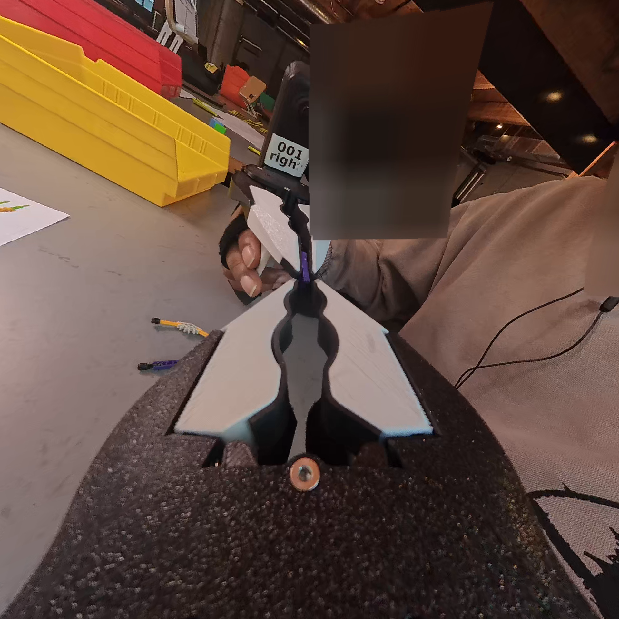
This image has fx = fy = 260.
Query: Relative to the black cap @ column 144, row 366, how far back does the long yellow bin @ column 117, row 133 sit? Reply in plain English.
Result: The long yellow bin @ column 117, row 133 sits 0.136 meters further back.
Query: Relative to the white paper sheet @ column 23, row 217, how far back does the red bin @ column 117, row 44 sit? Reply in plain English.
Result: The red bin @ column 117, row 44 sits 0.212 meters further back.
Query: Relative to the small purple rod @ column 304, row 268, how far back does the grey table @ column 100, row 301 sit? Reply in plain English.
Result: The grey table @ column 100, row 301 sits 0.071 meters further back.
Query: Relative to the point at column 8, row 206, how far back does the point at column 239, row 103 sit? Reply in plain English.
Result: The point at column 239, row 103 sits 2.437 meters further back.
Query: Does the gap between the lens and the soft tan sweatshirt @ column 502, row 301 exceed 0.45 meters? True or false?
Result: False.
